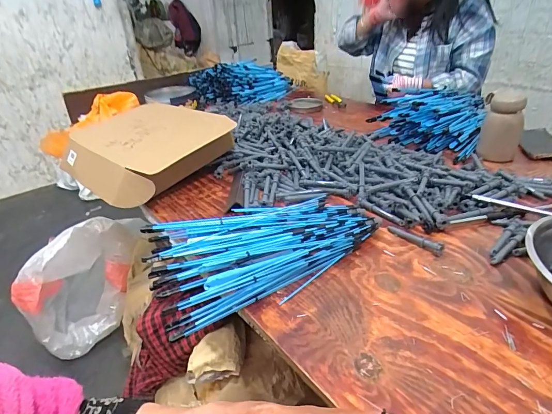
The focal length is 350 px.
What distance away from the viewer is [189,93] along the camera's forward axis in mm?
1543

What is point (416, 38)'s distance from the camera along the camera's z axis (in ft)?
4.625

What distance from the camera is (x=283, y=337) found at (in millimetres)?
422

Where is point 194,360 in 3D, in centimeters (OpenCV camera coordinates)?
(-16.3, 30.9, 69.8)

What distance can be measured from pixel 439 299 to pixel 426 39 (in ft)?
4.100

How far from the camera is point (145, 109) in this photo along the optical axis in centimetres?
108.9

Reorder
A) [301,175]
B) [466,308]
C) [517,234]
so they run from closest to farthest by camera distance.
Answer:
[466,308], [517,234], [301,175]

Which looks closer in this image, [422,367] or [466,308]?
[422,367]

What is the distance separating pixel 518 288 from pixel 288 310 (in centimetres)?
31.8

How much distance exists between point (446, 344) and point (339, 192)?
37.1 cm

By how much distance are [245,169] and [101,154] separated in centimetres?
33.6

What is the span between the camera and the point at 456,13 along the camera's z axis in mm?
1225

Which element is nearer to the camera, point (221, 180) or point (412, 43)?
point (221, 180)

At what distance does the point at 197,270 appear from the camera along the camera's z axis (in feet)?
1.681

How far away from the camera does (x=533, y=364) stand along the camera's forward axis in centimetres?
37.5

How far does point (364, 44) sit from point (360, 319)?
1531 mm

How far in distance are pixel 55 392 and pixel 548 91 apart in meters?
2.224

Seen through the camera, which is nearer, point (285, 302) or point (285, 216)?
point (285, 302)

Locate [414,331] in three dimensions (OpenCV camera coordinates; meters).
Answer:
(0.168, 0.150, 0.421)

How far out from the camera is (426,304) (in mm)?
457

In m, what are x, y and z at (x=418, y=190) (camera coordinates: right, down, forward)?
(0.266, -0.031, 0.651)

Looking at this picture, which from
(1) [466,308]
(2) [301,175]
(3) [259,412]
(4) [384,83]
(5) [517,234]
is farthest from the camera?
(4) [384,83]

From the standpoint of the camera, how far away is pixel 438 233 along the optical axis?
59.0cm
